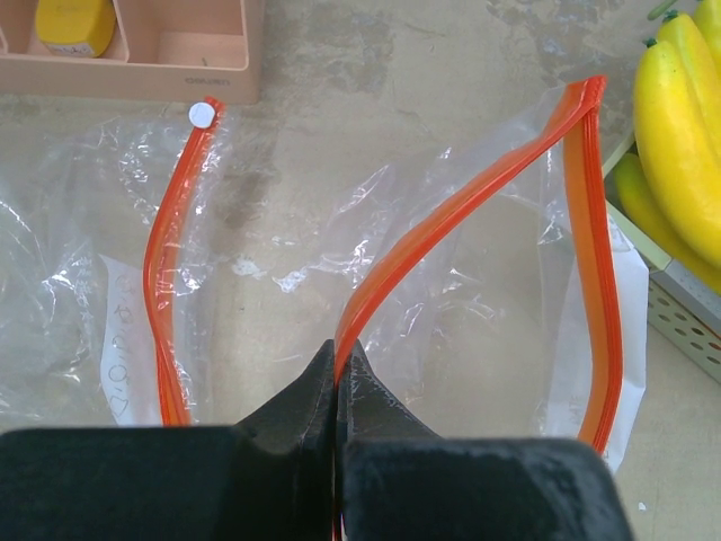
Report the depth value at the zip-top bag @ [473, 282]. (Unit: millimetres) 328 mm
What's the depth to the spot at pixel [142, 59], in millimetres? 318 mm
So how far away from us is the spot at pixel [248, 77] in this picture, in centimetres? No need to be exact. 31 cm
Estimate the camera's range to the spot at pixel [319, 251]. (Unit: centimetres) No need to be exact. 32 cm
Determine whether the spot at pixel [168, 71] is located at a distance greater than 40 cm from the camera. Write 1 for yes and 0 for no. 0
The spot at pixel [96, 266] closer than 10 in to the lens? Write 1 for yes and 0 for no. 0
